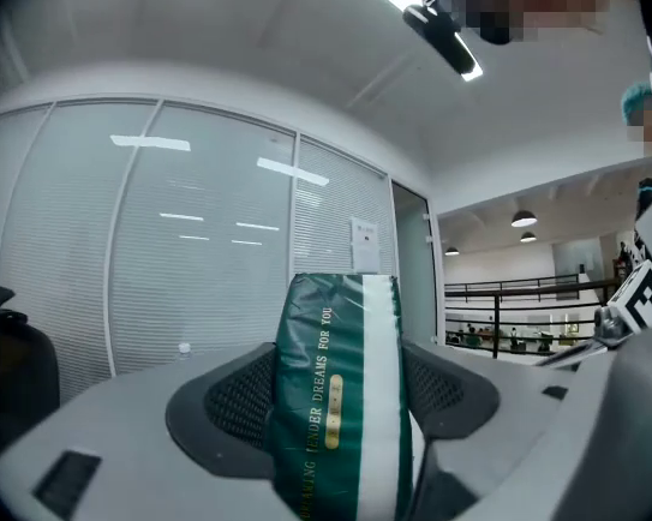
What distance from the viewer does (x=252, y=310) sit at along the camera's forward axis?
103.1 centimetres

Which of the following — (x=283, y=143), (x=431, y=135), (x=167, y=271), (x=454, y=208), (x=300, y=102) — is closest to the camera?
(x=167, y=271)

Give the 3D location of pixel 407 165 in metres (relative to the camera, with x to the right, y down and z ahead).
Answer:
(1.102, -1.307, 2.153)

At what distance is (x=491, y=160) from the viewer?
1.640m

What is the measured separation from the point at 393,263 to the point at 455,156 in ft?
6.730

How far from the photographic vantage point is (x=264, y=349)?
80 millimetres

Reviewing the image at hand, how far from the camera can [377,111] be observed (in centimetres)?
194.9

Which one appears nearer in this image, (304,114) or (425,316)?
(304,114)

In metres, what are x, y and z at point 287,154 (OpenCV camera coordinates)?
(-0.305, -0.822, 1.273)

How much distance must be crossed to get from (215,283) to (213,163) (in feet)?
2.504

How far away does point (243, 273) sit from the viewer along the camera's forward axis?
40.68 inches

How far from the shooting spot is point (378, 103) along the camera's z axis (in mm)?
1879

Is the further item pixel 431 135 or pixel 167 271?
pixel 431 135

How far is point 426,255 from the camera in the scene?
89.81 inches

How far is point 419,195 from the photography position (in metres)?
2.216

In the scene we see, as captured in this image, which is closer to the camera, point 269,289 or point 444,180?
point 269,289

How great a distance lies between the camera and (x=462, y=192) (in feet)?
6.674

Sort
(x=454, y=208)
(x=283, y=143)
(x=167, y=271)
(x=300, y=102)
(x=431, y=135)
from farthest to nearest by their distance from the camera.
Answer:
(x=431, y=135)
(x=454, y=208)
(x=300, y=102)
(x=283, y=143)
(x=167, y=271)

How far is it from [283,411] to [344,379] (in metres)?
0.031

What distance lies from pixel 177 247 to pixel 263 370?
1.129 m

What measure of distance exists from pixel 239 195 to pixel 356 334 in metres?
1.221

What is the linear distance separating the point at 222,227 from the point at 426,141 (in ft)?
10.855

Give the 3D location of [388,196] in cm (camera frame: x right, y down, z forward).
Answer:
(67.3, -70.0, 183.0)
